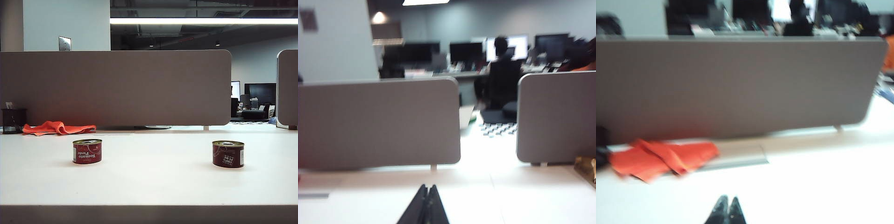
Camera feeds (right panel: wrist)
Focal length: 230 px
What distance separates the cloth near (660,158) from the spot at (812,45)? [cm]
The cloth near (660,158) and the spot at (812,45) are 54.8 cm apart.
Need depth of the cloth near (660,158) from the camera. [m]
Looking through the camera, the cloth near (660,158) is about 0.681 m away.
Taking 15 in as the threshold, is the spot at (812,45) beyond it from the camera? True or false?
true
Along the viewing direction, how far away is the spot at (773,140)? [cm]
The spot at (773,140) is at a depth of 80.6 cm.
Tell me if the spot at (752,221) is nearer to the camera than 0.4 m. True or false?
false
